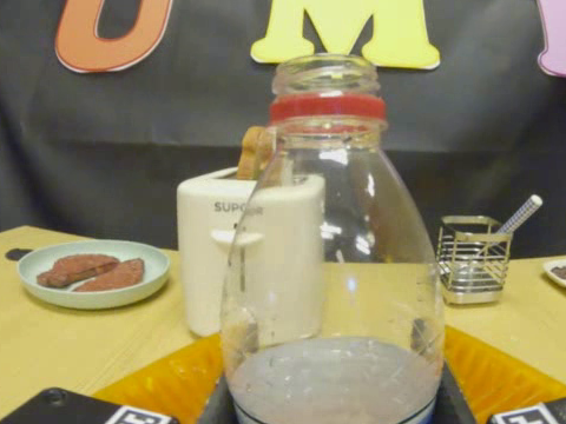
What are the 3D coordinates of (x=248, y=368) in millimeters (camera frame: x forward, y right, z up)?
(90, -10, -45)

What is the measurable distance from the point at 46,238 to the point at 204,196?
0.48 metres

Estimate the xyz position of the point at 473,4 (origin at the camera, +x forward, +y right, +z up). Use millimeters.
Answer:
(581, 362, 462)

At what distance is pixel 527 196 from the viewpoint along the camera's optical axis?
624 millimetres

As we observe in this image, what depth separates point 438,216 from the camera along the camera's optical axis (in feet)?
2.10

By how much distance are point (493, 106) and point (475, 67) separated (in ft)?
0.29

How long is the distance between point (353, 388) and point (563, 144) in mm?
765

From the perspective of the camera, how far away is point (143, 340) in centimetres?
31.5

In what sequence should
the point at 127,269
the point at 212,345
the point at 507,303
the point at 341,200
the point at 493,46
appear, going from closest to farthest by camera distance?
the point at 341,200
the point at 212,345
the point at 507,303
the point at 127,269
the point at 493,46

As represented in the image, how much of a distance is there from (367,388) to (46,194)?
0.82 metres

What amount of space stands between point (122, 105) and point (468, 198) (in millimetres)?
670

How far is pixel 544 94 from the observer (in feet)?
1.92

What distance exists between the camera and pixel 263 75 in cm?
63.3

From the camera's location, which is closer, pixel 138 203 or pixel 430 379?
pixel 430 379

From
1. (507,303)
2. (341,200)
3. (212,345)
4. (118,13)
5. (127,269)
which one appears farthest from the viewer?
(118,13)

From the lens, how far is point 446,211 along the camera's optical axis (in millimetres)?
637

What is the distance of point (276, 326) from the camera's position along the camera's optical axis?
0.282 feet

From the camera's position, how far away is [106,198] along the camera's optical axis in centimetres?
68.7

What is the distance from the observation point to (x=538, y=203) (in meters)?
0.33

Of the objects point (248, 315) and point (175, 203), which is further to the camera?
point (175, 203)

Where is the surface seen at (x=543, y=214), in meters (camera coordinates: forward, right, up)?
(0.627, 0.497, -0.019)

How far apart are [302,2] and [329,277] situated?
27.55 inches

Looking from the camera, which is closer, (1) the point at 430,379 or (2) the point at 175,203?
(1) the point at 430,379
